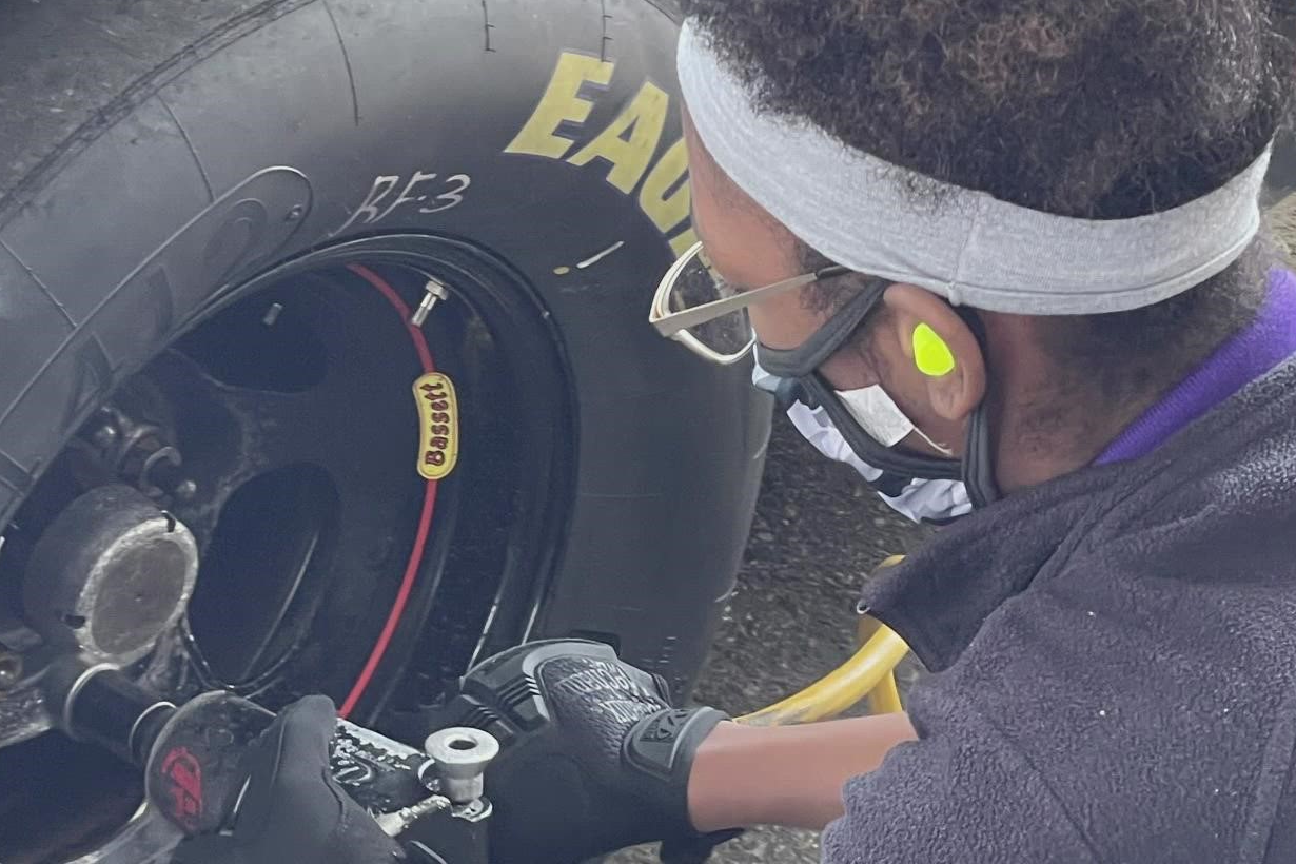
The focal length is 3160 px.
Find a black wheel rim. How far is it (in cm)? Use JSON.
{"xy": [272, 541], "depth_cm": 153.4}
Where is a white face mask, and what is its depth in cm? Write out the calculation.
Location: (883, 431)
Edges: (758, 365), (965, 512)
Span in the image = √((965 − 758)² + (512 − 365)²) = 254 px
Physical span ≈ 10.0 cm
Depth = focal length × physical span / span in the image = 3160 × 10.0 / 254 = 124.4 cm
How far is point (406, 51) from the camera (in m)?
1.35
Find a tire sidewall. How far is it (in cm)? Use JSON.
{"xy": [146, 269], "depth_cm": 128.8}
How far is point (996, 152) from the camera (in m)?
1.06
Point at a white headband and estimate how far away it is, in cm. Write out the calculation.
Location: (958, 217)
Edges: (707, 148), (1216, 273)
Span in the image = √((1216 − 707)² + (273 − 148)²) = 524 px
Physical span ≈ 18.1 cm
Depth = focal length × physical span / span in the image = 3160 × 18.1 / 524 = 109.2 cm
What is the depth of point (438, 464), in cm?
151.5
